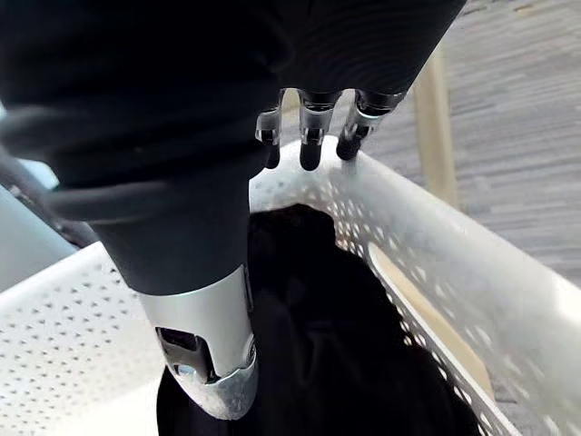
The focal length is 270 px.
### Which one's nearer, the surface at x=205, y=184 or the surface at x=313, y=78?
the surface at x=205, y=184

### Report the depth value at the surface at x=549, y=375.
around 77 mm

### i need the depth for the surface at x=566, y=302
around 76 mm

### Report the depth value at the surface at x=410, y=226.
around 124 mm

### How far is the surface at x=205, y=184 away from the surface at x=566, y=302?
around 102 mm

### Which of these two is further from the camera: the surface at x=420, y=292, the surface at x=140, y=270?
the surface at x=420, y=292

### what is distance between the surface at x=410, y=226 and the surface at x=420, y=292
around 31 mm

